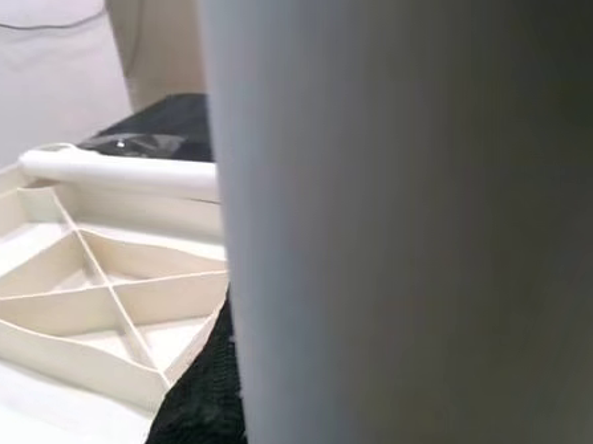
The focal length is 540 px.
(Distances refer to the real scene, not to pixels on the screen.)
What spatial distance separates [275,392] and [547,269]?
0.107ft

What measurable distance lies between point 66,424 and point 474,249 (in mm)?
294

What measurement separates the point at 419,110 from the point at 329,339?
0.024 m

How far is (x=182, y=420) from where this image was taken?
0.068 meters

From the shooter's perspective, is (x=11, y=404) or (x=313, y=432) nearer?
(x=313, y=432)

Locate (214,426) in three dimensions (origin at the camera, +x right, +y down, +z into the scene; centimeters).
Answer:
(-1.0, 2.5, 6.8)

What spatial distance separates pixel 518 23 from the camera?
1.47 inches

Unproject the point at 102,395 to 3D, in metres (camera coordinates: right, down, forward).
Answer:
(-0.103, 0.093, 0.299)

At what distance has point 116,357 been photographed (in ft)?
0.965

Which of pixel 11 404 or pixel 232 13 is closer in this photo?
pixel 232 13

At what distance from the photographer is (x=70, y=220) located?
449 mm

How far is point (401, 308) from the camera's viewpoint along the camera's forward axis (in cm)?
4.9

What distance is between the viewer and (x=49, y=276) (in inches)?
15.14

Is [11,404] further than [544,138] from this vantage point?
Yes

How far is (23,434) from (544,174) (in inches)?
12.26

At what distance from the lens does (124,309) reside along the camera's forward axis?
323 millimetres

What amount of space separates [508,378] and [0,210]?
494 mm

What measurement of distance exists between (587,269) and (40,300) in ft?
1.142

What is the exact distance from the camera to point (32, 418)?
292 mm

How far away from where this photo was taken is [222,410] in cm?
6.8

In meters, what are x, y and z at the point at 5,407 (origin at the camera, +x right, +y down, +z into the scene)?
(-0.154, 0.099, 0.300)
